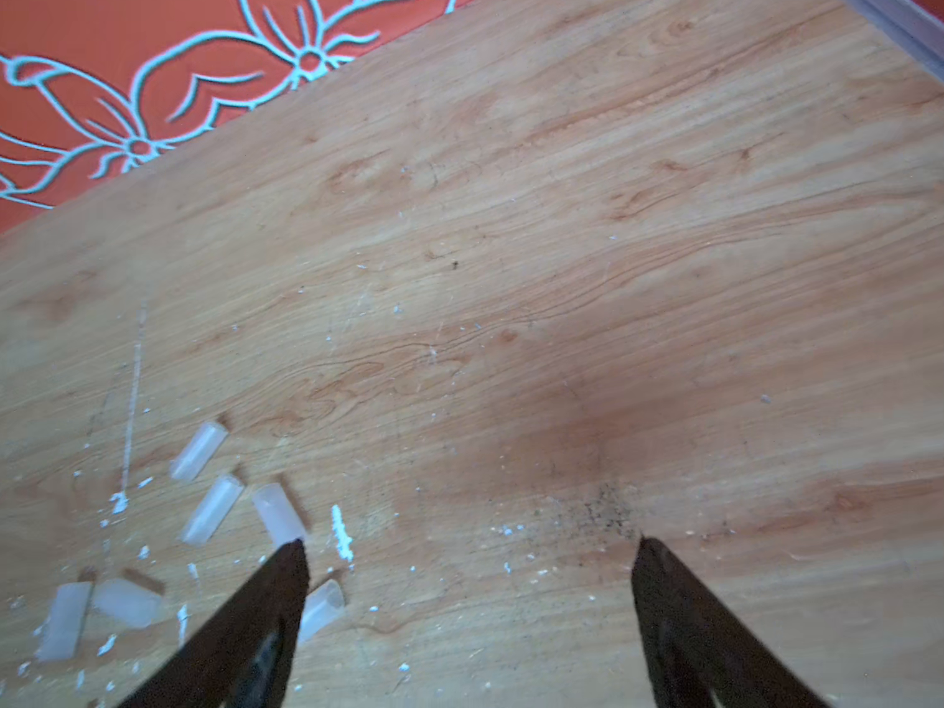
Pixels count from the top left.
If the gripper moves 50 millimetres in the direction it points, is it still short of the scattered translucent plastic pen caps at <211, 511>, or not? (yes/no) Yes
Could you work out how far sideways the hand must move to line up with the scattered translucent plastic pen caps at <211, 511>? 149 millimetres to the left
